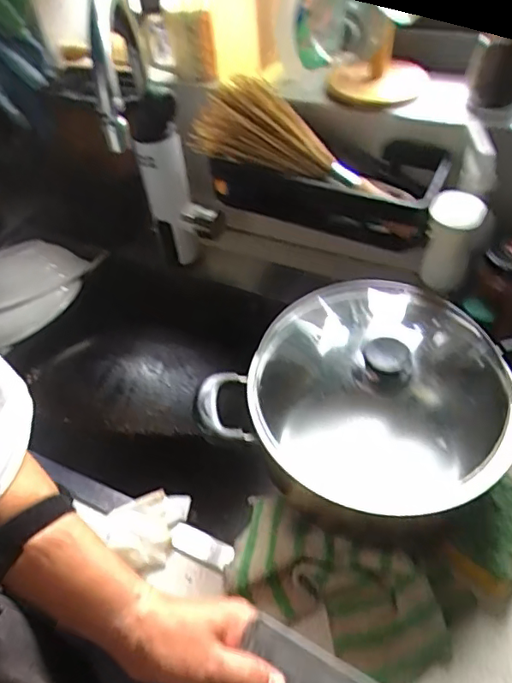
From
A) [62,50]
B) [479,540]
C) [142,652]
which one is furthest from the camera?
[62,50]

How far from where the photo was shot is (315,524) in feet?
1.73

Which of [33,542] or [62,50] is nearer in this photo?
[33,542]

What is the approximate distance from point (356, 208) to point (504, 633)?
0.48m

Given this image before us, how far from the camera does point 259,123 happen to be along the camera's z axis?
652 millimetres

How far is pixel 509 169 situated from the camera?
557 millimetres

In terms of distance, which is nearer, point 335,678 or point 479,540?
point 335,678

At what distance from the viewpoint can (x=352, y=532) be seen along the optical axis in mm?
520

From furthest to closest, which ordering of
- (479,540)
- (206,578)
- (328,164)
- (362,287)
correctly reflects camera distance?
1. (328,164)
2. (362,287)
3. (206,578)
4. (479,540)

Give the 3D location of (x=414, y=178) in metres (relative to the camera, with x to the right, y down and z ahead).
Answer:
(0.215, -0.221, 0.733)

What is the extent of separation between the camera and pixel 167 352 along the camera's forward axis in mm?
687

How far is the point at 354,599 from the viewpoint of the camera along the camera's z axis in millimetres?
512

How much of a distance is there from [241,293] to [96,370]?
0.27 metres

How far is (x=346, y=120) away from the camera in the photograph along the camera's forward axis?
0.72 m

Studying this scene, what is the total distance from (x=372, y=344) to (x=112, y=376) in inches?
12.58

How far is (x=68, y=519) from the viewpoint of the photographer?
0.42m

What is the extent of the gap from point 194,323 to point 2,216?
0.41 meters

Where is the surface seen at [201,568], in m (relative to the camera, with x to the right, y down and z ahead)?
(-0.055, 0.230, 0.548)

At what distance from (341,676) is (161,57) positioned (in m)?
0.81

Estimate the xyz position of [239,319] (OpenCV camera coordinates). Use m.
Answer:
(-0.025, -0.033, 0.817)

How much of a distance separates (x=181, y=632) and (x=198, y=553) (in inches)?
6.26

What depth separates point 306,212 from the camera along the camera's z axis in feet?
2.40

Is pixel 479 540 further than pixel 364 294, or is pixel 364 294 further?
pixel 364 294
